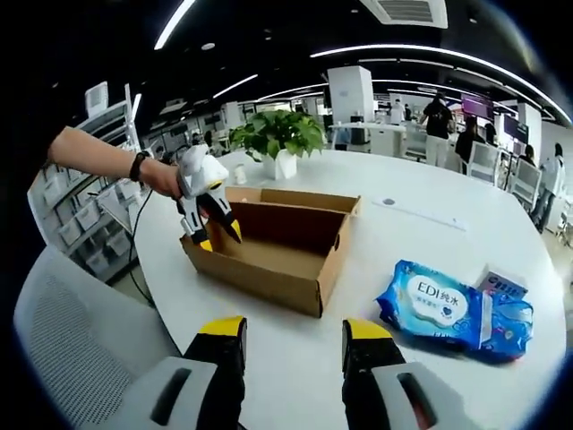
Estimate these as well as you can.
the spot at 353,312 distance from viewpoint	10.1 inches
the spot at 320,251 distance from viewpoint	14.7 inches
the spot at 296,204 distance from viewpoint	20.6 inches
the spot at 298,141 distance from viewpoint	26.0 inches
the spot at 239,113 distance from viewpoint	208.5 inches
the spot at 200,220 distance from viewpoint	12.1 inches
